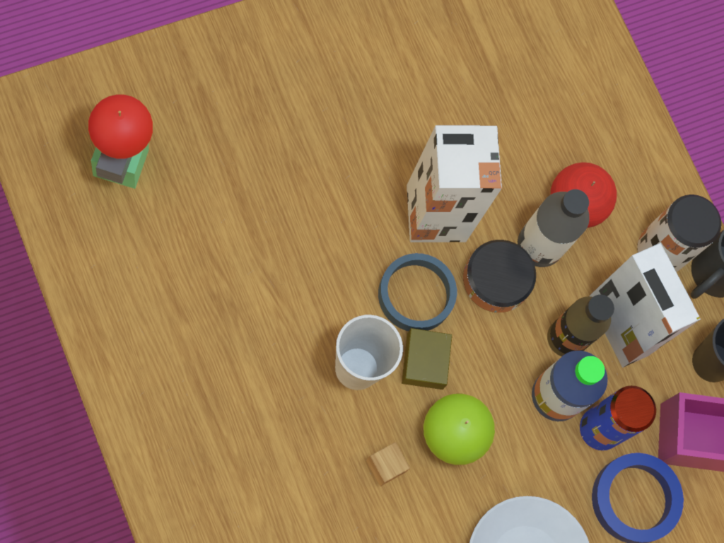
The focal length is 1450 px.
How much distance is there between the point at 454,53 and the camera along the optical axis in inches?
73.34

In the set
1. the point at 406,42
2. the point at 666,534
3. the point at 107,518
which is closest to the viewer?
the point at 666,534

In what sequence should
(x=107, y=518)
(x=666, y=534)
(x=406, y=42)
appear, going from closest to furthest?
(x=666, y=534) → (x=406, y=42) → (x=107, y=518)

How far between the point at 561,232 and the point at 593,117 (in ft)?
0.810

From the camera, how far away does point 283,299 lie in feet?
5.712

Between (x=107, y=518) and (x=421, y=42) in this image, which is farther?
(x=107, y=518)

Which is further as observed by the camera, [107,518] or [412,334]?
[107,518]

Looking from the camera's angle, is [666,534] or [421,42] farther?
[421,42]

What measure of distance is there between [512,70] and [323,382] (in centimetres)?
48.0

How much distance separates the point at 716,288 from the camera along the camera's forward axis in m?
1.787

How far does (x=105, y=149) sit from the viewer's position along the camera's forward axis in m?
1.632

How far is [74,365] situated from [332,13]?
55.6 cm

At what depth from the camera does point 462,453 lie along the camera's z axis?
5.422 feet

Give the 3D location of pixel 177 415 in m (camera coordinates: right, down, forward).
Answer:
(-0.214, 0.167, 1.685)

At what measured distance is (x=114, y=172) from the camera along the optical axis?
5.480ft

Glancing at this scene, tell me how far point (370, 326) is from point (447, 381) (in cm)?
12.3

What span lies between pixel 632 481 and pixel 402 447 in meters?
0.280

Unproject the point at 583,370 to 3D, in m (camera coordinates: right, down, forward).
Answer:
(0.246, 0.110, 1.612)

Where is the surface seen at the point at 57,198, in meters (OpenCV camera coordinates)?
(-0.364, -0.088, 1.739)

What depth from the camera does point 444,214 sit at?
1683 mm

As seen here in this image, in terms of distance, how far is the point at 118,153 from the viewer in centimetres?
163.4

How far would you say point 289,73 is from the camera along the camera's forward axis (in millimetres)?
1825

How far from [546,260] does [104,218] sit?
0.537m
